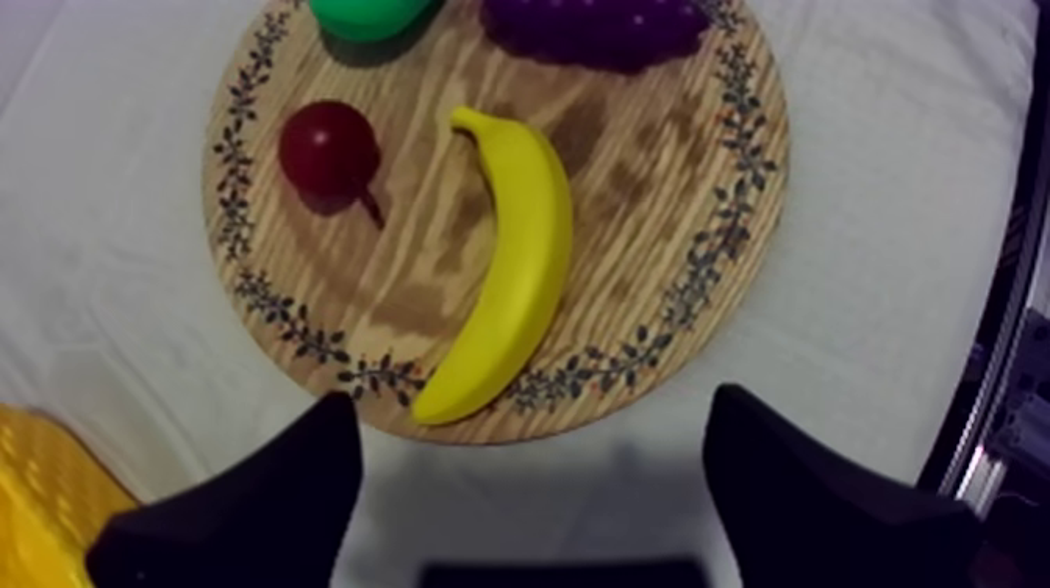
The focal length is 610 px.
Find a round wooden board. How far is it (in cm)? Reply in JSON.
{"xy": [657, 205], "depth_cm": 29.9}
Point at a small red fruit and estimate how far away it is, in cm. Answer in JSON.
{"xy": [327, 149], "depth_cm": 28.5}
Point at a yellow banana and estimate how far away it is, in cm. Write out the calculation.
Pixel: (516, 266)
Opposite edges: (481, 408), (519, 123)
Size in pixels = √((519 − 481)² + (408 − 123)²) = 288 px
True size ≈ 13.8 cm
Depth = focal length × true size / size in pixels = 610 × 13.8 / 288 = 29.2 cm
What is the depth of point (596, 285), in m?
0.299
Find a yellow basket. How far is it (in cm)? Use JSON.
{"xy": [38, 491], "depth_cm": 22.9}
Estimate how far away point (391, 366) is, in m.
0.300
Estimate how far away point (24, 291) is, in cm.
36.0
